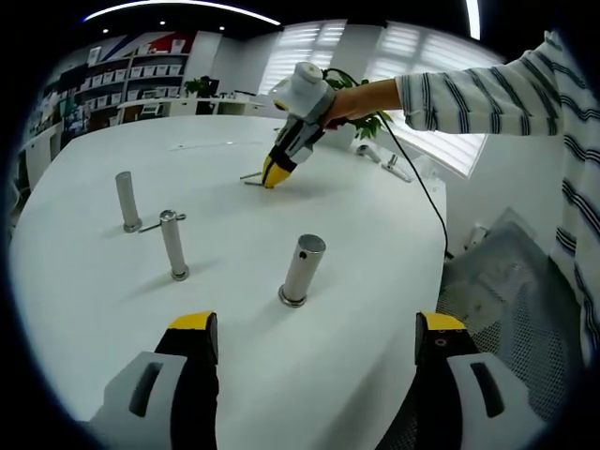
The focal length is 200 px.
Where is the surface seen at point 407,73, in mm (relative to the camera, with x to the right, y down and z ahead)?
(1191, -1970, 1725)

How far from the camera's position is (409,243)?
32.2cm

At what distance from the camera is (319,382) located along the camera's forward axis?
11.2 cm

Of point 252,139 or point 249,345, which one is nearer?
point 249,345

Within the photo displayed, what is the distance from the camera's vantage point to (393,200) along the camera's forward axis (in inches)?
19.13

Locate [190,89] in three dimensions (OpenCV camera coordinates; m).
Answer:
(-1.907, -2.176, 2.076)

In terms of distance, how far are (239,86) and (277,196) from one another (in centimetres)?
517.1

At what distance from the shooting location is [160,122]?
22.03 inches

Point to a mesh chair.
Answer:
[525,309]

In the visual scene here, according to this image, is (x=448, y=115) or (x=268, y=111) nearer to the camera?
(x=448, y=115)

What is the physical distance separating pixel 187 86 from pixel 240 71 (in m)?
2.347

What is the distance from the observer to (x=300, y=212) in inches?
11.54

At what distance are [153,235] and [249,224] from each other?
119mm

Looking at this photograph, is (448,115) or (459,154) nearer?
(448,115)

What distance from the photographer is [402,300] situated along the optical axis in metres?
0.205

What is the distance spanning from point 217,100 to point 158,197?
3305 mm

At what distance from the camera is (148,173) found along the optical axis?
0.250 m

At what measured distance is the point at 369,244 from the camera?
0.279 metres
